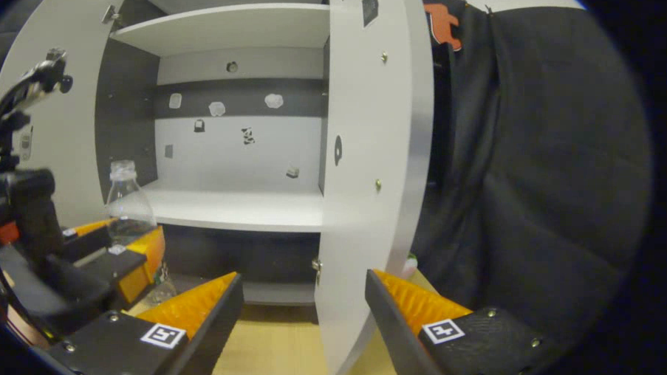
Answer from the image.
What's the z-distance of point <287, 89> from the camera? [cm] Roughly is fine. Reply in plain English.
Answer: The picture puts point <287, 89> at a depth of 57 cm.
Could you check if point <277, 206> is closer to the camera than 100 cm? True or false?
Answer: True
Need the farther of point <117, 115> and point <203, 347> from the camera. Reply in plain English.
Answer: From the camera's viewpoint, the farther of point <117, 115> and point <203, 347> is point <117, 115>.
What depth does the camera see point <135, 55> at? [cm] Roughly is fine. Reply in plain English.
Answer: Relative to the camera, point <135, 55> sits at a depth of 33 cm.
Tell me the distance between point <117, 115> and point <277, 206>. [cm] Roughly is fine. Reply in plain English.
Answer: From point <117, 115> to point <277, 206> it is 45 cm.
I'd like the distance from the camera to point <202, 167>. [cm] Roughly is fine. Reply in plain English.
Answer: In camera coordinates, point <202, 167> has a depth of 57 cm.
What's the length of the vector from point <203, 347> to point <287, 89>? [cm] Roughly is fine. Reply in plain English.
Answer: The vector from point <203, 347> to point <287, 89> has a length of 63 cm.
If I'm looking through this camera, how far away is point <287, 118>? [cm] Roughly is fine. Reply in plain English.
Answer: The picture puts point <287, 118> at a depth of 59 cm.
